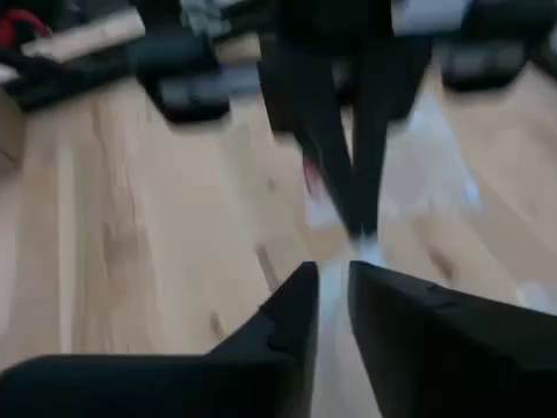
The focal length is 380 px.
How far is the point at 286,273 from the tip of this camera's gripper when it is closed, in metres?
0.21

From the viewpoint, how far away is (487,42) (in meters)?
0.17

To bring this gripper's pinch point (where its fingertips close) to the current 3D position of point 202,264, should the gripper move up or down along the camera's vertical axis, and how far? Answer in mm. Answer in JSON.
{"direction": "down", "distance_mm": 30}

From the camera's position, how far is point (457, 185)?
0.33m

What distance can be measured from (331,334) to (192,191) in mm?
201

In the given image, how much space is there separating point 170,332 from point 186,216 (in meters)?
0.11

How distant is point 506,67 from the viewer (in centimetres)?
17.9

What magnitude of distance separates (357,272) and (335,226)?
0.788ft

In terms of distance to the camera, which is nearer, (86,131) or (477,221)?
(477,221)

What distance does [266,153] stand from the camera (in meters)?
0.40

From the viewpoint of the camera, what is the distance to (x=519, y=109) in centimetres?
37.2

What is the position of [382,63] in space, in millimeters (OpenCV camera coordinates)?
(43, -61, 155)

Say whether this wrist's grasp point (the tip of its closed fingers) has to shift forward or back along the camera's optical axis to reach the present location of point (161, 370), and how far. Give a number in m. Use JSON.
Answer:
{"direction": "back", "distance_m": 0.073}

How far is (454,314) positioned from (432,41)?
144 mm

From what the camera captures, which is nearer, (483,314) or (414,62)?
(483,314)

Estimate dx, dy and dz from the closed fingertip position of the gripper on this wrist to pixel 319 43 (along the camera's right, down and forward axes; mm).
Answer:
(2, -88, 47)

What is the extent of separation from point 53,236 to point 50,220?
24 mm

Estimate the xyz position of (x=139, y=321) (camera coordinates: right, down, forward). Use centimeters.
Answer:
(-11.5, 9.3, 31.5)

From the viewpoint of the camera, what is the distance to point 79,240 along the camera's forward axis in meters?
0.38

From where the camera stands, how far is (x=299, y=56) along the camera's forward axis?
154mm

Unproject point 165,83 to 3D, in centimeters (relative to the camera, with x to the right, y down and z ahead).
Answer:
(-5.3, -5.9, 17.8)

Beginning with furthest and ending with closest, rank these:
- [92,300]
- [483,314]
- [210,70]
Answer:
[92,300] → [210,70] → [483,314]

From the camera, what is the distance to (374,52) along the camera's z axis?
154 millimetres

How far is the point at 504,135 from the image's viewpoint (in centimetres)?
35.7

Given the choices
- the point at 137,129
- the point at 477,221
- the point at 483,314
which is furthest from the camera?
the point at 137,129

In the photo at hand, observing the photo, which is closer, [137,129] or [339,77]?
[339,77]

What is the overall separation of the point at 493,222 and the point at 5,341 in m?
0.43
